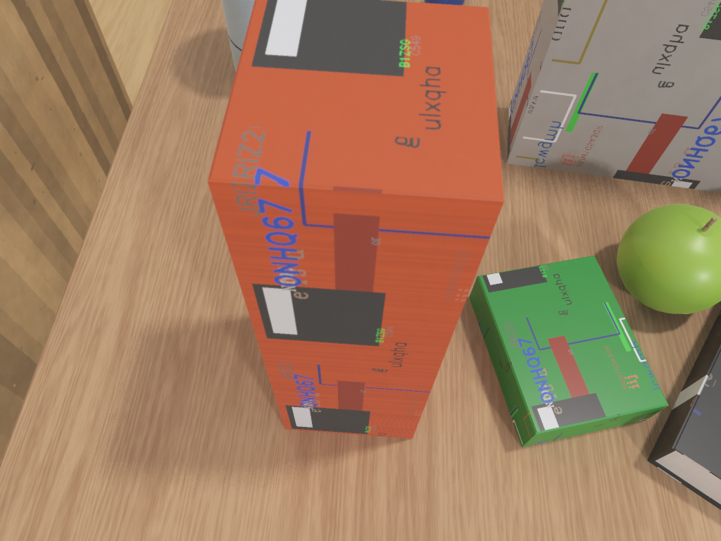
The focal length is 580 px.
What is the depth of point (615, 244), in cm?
36.4
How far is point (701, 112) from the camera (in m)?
0.335
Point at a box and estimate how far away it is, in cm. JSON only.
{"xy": [358, 199], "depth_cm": 13.0}
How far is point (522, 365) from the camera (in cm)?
29.2
